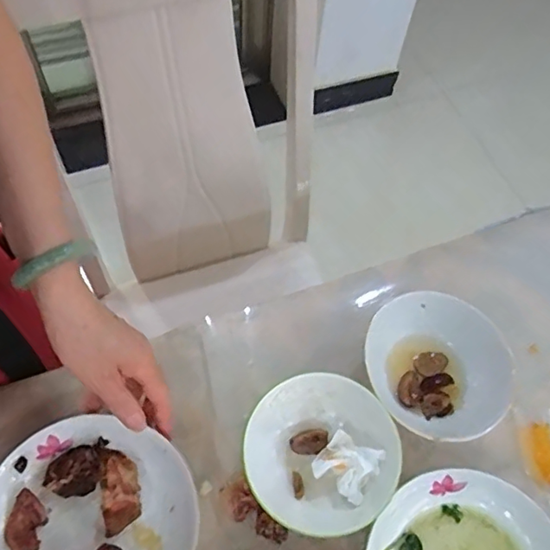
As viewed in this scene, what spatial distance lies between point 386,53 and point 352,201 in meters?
0.48

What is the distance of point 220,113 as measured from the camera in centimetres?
72.3

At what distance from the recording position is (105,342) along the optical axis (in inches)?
16.38

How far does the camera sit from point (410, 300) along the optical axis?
52.2cm

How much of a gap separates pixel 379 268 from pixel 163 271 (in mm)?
439

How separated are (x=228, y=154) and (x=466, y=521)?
1.770 feet

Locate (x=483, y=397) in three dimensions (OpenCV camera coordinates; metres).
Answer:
(0.190, 0.111, 0.492)

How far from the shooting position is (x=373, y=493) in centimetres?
45.3

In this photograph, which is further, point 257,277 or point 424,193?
point 424,193

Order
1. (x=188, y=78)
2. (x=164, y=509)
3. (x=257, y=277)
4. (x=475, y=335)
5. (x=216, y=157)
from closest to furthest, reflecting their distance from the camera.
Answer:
1. (x=164, y=509)
2. (x=475, y=335)
3. (x=188, y=78)
4. (x=216, y=157)
5. (x=257, y=277)

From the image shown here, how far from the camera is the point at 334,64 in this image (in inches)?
72.53

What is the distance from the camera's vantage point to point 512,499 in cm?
45.6

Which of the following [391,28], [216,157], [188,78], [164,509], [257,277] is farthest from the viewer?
[391,28]

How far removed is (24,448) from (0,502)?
43mm

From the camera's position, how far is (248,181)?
80.8 cm

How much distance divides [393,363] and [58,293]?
30.4 centimetres

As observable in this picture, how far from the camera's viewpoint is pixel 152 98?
0.68 metres

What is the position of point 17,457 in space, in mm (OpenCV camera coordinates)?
(-215, 152, 454)

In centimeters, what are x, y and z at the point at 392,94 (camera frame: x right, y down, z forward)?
(37.8, -58.2, 175.6)

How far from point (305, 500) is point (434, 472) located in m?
0.11

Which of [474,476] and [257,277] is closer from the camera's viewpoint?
[474,476]

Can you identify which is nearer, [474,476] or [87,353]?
[87,353]

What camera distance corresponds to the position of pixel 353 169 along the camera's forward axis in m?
1.75
